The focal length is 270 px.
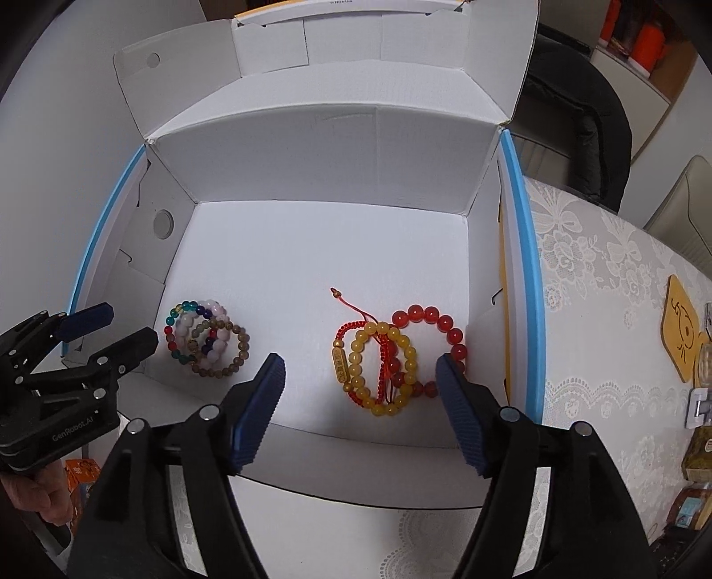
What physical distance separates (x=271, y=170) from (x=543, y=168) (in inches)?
16.25

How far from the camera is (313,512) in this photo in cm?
18.0

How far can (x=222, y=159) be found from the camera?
0.717 ft

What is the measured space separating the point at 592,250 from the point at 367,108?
0.968 ft

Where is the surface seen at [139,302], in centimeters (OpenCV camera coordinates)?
(-23.6, 1.3, 21.8)

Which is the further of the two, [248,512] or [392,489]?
[248,512]

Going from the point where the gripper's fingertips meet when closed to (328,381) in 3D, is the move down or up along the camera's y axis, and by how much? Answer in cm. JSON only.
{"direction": "down", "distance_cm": 3.8}

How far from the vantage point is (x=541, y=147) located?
12.90 inches

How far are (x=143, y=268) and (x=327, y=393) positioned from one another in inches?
9.07

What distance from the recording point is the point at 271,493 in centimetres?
18.7

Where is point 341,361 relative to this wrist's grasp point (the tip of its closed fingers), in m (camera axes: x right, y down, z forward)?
(-0.018, 0.021, 0.086)

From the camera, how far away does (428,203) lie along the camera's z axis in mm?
253

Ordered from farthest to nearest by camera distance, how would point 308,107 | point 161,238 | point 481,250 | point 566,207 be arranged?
point 566,207 → point 161,238 → point 481,250 → point 308,107

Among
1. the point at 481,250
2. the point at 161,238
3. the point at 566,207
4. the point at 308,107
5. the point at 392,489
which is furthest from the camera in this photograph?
the point at 566,207

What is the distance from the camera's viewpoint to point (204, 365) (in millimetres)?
219

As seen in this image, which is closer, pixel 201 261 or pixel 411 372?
pixel 411 372

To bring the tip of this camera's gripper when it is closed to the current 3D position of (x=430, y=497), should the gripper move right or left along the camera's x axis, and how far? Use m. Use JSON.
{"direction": "right", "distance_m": 0.029}

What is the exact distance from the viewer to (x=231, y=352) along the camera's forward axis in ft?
0.75

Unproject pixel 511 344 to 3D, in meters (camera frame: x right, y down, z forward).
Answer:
(0.079, 0.029, 0.129)

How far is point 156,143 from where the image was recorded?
0.619 feet

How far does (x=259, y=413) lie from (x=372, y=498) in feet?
0.20

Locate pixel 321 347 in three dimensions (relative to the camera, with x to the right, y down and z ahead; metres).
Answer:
(-0.035, 0.048, 0.226)

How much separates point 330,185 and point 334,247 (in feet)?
0.20

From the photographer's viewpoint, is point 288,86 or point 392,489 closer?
point 392,489

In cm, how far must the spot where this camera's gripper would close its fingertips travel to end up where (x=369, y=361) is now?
9.3

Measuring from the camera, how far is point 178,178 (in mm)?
243

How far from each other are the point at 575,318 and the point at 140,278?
0.45 meters
